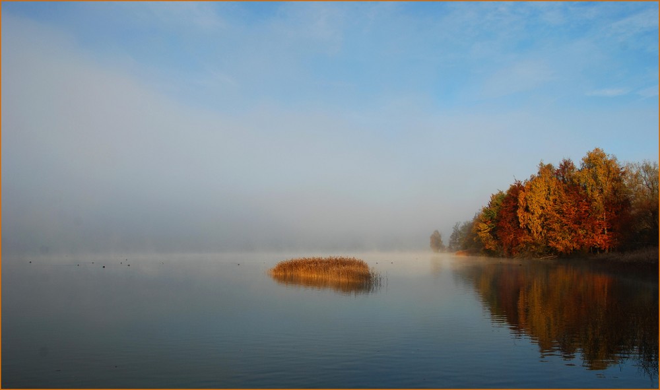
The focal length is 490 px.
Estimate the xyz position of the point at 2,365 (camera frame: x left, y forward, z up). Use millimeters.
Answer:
(9046, 13484, -4719)

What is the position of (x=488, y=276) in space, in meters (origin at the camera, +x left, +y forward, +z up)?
(-13.64, 41.97, -6.97)

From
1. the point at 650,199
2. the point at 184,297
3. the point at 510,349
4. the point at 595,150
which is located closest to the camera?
the point at 510,349

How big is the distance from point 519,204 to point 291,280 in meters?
39.8

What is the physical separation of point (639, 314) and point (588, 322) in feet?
10.4

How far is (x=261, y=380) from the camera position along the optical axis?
11984mm

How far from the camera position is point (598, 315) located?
65.4ft

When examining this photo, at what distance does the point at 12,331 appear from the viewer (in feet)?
59.9

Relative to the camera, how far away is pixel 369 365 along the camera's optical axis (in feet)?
43.3

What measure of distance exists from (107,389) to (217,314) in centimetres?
1102

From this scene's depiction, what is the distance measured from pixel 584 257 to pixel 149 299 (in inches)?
2069

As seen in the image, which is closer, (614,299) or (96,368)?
(96,368)

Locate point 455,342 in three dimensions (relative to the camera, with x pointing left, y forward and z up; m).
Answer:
(-4.08, 15.84, -4.80)

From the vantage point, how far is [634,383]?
11.4 m

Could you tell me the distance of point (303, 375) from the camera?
1228cm

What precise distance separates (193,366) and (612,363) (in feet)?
36.9

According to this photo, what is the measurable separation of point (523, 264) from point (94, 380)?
183 ft

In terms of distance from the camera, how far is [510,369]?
12.5 meters

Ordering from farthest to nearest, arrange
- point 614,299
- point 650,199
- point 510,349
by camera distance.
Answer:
point 650,199, point 614,299, point 510,349

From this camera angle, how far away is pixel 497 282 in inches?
1395

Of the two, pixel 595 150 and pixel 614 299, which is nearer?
pixel 614 299

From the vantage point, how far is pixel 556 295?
2666 cm

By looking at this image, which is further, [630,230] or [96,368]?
[630,230]
